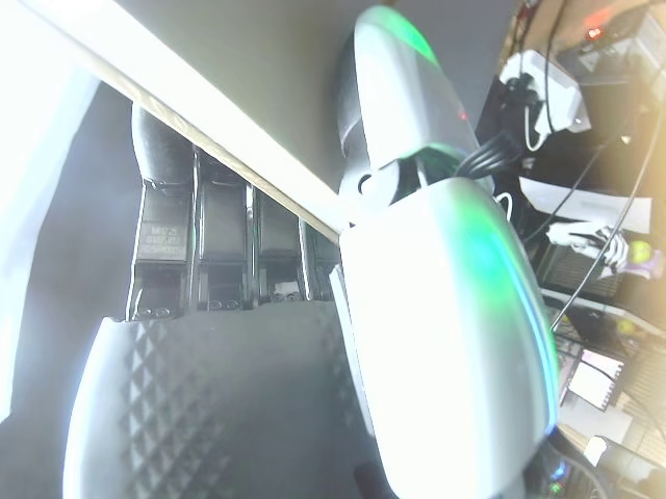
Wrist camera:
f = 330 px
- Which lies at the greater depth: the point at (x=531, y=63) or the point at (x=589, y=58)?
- The more distant is the point at (x=531, y=63).
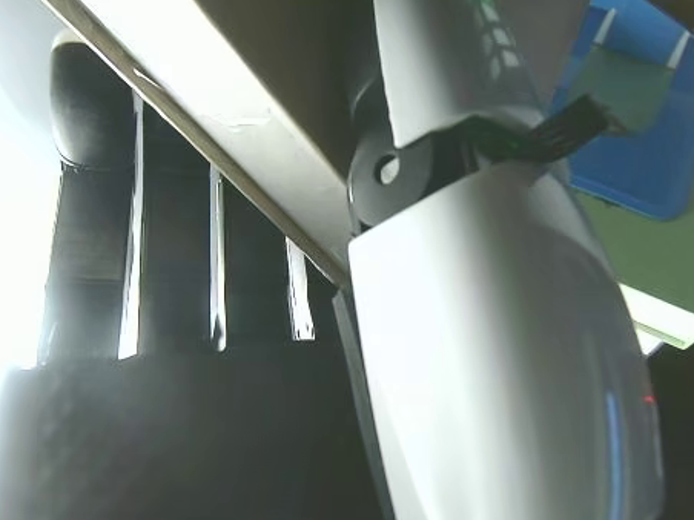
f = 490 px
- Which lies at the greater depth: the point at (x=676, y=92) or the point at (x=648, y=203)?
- The more distant is the point at (x=676, y=92).
